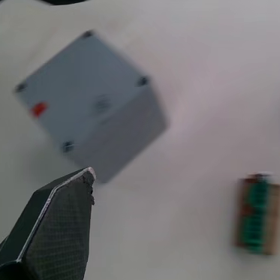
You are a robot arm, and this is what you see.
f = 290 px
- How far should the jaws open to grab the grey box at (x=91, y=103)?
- About 6.8 centimetres
